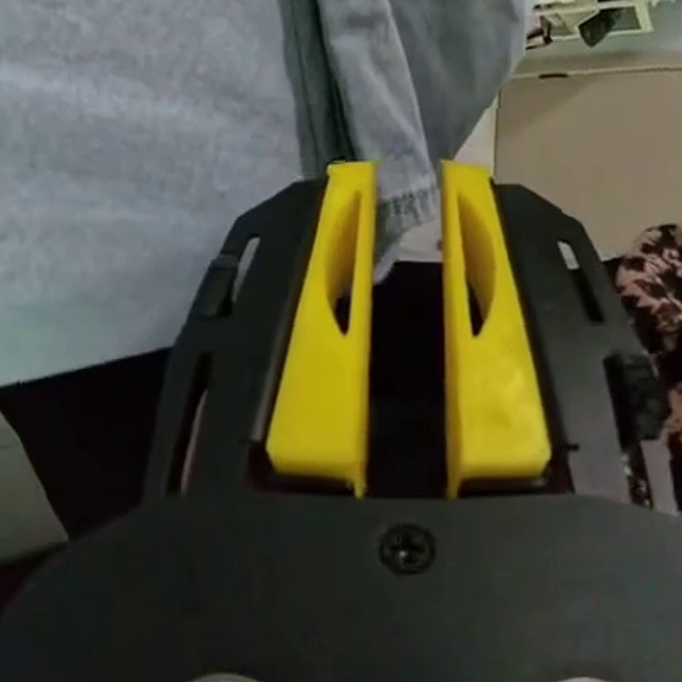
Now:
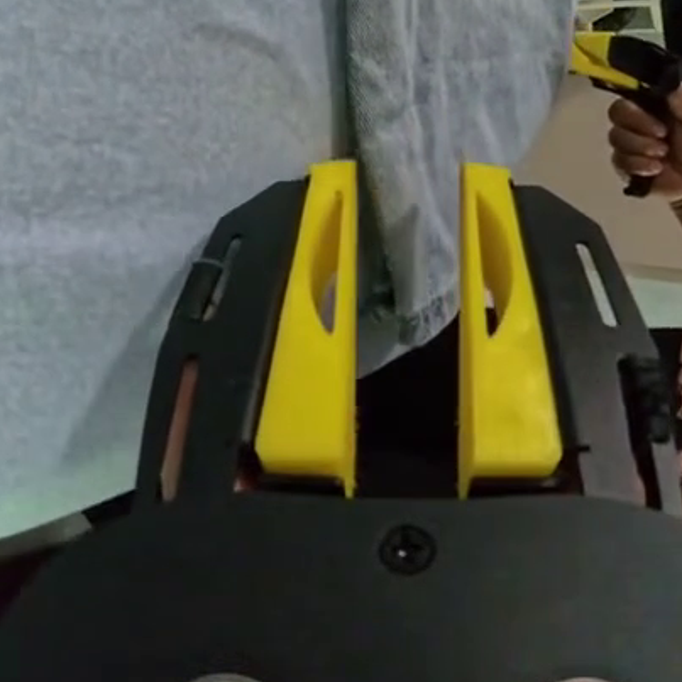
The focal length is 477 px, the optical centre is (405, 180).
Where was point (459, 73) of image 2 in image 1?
[409, 11]
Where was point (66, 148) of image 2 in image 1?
[38, 7]
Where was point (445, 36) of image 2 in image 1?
out of view
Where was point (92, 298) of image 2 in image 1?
[43, 136]
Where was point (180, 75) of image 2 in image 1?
out of view
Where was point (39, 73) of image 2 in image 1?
out of view
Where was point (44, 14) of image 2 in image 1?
out of view
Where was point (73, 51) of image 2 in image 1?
out of view
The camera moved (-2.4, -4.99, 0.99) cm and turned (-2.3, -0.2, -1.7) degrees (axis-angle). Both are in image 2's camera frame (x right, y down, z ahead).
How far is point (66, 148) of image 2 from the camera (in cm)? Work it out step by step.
Same point in image 1: (38, 7)
Lens distortion: too large to triangulate
Depth ~ 9.7 cm
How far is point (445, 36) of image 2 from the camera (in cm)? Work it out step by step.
Same point in image 1: out of view, so can't triangulate
Depth ~ 23.3 cm
